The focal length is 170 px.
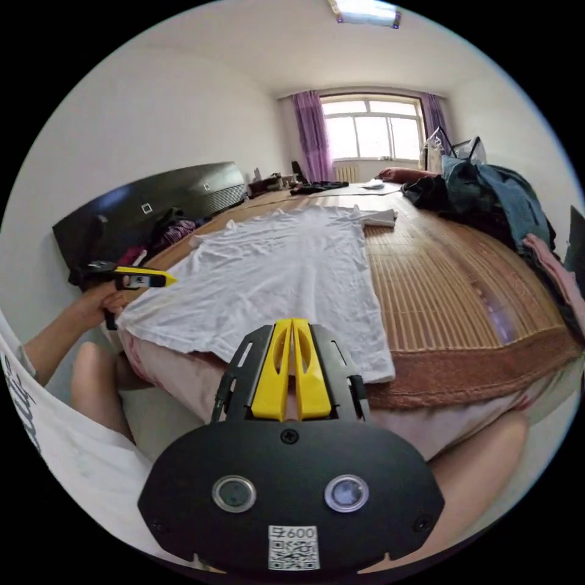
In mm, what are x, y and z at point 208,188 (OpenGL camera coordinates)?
(-1076, 1414, -1797)

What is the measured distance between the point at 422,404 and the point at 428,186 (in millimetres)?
1016

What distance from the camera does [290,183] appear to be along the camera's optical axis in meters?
2.80

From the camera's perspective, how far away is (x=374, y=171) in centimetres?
339.5

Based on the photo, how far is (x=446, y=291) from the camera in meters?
0.27

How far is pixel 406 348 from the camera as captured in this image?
219mm

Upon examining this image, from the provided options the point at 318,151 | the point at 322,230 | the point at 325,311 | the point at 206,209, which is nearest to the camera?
the point at 325,311

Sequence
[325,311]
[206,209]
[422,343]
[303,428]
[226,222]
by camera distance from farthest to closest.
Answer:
1. [206,209]
2. [226,222]
3. [325,311]
4. [422,343]
5. [303,428]

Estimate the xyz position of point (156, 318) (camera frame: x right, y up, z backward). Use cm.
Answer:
(-35.0, -5.2, -36.1)

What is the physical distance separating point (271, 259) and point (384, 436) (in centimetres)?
45.8

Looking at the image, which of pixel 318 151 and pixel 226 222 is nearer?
pixel 226 222

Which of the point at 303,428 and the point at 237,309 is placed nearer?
the point at 303,428

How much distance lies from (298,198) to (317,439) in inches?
58.53

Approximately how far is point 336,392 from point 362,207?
0.95 meters

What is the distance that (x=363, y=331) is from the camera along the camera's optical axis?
26.3 centimetres

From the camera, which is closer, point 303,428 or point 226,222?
point 303,428

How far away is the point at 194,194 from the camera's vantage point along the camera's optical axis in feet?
5.33

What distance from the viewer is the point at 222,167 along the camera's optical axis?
196.1cm

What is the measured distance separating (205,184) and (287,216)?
1780 millimetres

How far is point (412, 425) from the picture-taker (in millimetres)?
146

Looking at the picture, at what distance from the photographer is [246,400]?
61mm

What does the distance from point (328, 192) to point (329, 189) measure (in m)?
0.25

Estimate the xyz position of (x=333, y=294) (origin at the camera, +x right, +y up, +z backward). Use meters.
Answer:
(0.083, 0.008, -0.341)
